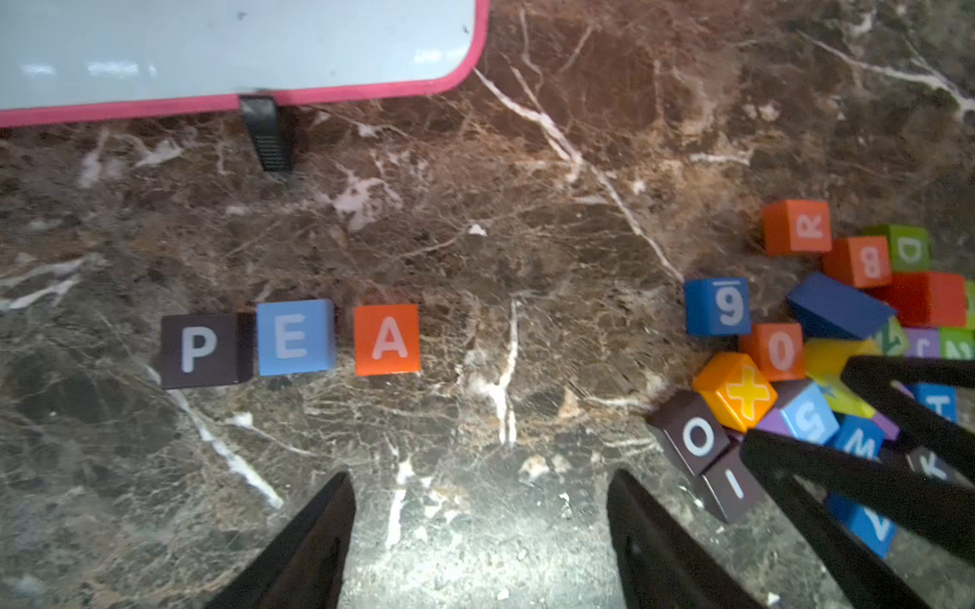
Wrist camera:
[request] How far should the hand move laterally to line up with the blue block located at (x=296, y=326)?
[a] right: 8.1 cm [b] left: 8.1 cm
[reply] b
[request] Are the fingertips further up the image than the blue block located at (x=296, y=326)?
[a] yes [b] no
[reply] b
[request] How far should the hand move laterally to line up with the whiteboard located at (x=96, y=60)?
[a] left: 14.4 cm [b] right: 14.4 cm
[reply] a
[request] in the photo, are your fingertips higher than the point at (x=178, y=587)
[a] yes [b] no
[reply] a
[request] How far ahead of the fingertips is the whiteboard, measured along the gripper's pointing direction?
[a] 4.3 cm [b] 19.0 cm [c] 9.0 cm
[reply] c
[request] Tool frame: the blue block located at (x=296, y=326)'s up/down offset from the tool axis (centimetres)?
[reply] up: 0.8 cm
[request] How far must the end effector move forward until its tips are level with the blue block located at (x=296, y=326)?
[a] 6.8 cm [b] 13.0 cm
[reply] a
